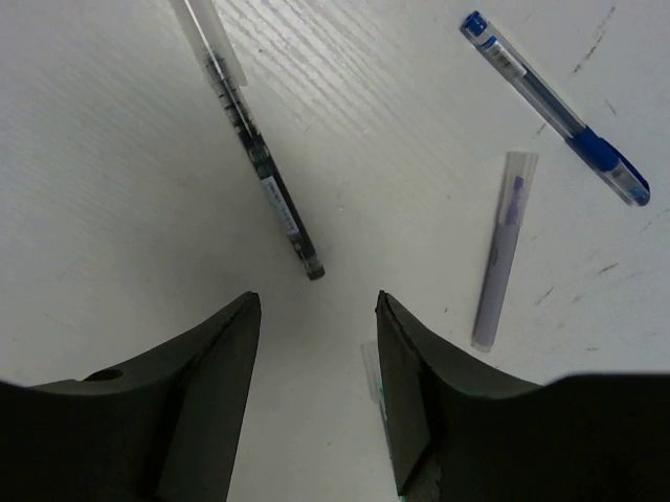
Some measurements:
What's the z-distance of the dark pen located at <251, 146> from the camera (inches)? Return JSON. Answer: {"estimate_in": 7.2}
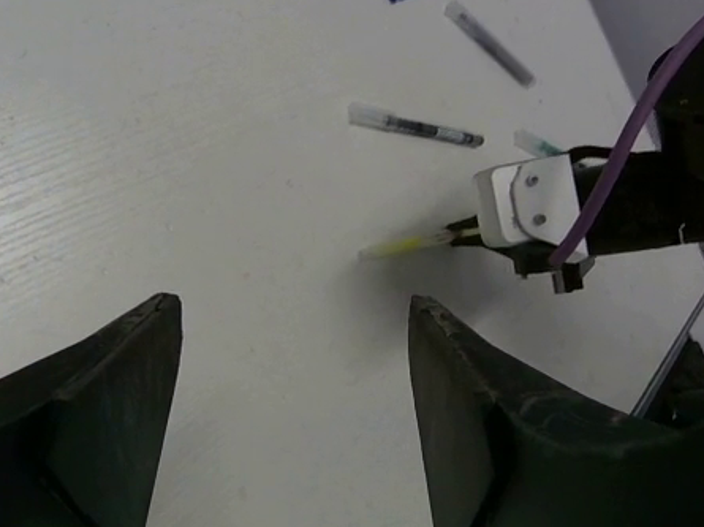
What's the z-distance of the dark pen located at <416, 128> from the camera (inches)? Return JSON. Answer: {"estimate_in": 18.8}
